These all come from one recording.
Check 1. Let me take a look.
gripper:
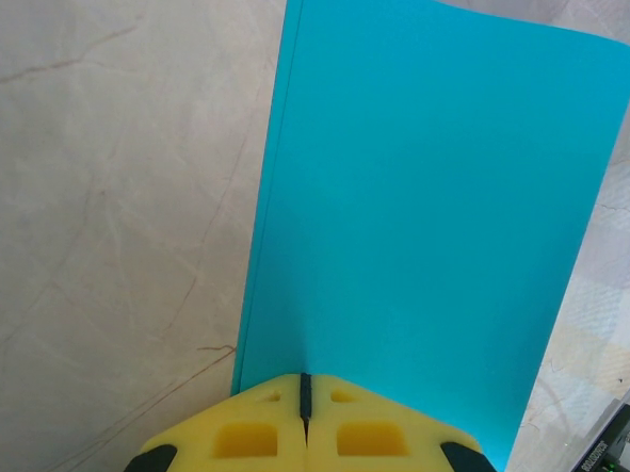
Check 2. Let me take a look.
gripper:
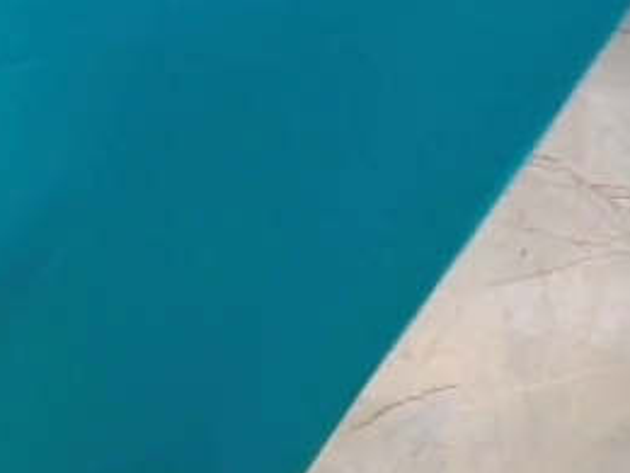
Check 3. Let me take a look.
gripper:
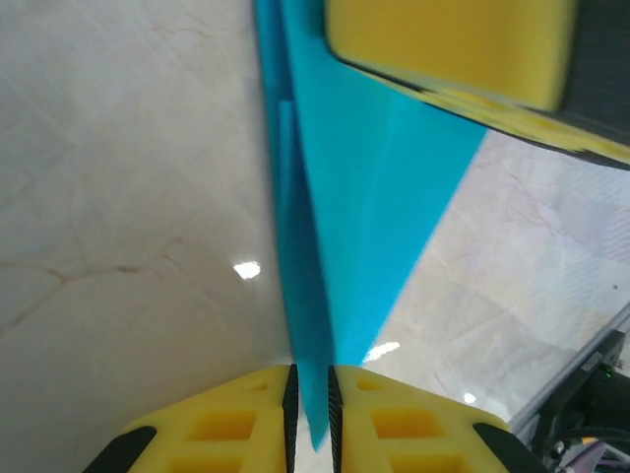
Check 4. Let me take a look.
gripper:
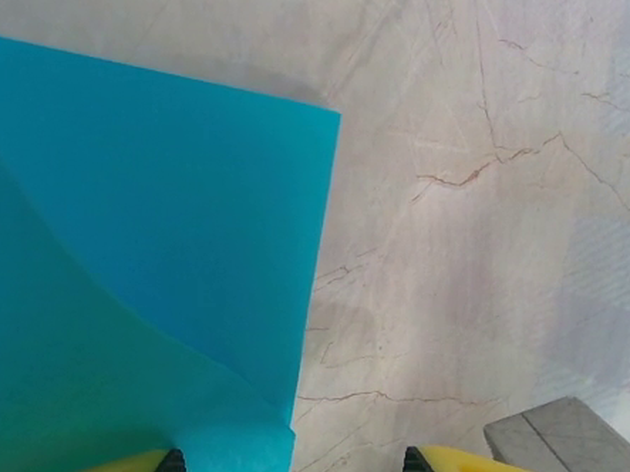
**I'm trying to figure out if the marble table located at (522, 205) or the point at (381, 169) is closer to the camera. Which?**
The point at (381, 169)

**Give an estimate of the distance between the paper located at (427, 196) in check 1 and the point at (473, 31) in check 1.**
1.5 in

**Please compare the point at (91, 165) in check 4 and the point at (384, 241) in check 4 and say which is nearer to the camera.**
The point at (91, 165) in check 4

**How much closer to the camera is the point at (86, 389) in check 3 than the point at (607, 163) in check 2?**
3.5 in

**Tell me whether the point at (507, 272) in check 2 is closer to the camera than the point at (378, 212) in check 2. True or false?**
False

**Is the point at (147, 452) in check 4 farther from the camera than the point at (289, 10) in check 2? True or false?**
False

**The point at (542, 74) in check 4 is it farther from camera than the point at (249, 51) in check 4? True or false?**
True

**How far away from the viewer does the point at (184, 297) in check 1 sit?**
2.7 in

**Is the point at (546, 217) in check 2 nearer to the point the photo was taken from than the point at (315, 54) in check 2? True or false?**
False

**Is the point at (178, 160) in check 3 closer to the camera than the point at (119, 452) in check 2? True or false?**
True

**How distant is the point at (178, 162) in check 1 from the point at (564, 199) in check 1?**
5.0 in

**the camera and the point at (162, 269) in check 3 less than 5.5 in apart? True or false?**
True

